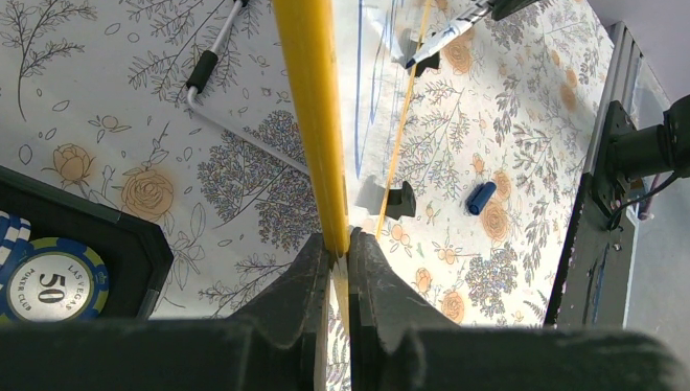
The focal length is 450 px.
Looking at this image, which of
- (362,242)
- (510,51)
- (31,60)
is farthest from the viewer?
(510,51)

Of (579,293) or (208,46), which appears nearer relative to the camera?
(208,46)

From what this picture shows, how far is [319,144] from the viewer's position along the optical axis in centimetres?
7.4

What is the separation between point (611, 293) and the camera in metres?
0.528

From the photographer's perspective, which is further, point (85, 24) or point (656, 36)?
point (656, 36)

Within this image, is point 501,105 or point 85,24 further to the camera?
point 501,105

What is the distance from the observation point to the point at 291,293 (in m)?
0.091

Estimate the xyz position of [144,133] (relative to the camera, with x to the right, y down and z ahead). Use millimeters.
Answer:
(-113, -35, 254)

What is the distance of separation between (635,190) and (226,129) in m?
0.590

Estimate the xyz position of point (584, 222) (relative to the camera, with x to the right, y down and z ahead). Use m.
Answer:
(0.286, 0.032, 0.529)

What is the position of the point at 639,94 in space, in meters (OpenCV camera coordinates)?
(0.497, -0.170, 0.743)

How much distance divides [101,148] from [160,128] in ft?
0.111

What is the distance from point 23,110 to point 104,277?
4.08 inches

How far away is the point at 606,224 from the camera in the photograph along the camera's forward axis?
1.841 feet

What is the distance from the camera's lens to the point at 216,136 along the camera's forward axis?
0.279 meters

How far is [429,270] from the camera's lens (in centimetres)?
36.2

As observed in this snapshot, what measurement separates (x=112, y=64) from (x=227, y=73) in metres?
0.068

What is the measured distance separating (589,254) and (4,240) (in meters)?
0.546

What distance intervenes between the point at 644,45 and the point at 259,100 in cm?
79.4

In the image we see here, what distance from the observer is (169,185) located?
256 mm

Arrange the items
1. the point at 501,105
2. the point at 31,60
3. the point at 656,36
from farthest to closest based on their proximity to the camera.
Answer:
the point at 656,36 → the point at 501,105 → the point at 31,60

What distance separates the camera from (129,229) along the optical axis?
19.1 cm

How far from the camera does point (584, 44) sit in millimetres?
652
